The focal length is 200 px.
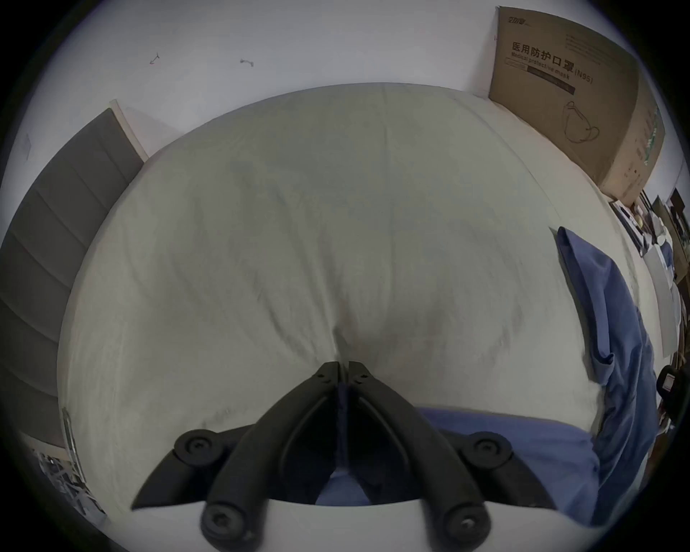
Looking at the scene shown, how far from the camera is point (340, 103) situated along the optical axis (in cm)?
32.8

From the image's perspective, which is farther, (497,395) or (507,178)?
(507,178)

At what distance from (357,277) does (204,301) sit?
11.8 centimetres

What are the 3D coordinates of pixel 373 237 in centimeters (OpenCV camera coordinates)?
(2.1, -2.9, 14.6)

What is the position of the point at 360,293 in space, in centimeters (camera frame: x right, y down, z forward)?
(0.9, 1.0, 12.6)

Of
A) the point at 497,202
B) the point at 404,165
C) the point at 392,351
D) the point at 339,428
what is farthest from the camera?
the point at 404,165

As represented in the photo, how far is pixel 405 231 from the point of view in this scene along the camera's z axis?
0.480 ft

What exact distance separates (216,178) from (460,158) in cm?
31.7

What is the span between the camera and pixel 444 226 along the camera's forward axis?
146 mm

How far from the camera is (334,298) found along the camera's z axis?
0.413 feet

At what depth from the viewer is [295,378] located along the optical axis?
10.4cm

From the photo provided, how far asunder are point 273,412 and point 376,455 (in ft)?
0.156

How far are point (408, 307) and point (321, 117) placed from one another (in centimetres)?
35.2

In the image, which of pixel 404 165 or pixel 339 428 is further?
pixel 404 165

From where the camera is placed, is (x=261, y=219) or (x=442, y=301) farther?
(x=261, y=219)

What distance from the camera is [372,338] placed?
0.112 metres

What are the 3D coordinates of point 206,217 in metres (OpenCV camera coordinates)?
(-0.148, -0.063, 0.180)

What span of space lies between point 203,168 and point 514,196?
16.92 inches

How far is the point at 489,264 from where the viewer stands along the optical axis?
0.419 feet

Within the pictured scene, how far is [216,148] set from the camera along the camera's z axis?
28.7cm

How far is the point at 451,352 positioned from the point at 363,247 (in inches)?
3.53

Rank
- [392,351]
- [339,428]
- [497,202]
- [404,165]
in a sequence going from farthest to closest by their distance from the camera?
[404,165], [497,202], [392,351], [339,428]

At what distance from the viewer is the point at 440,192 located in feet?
0.545
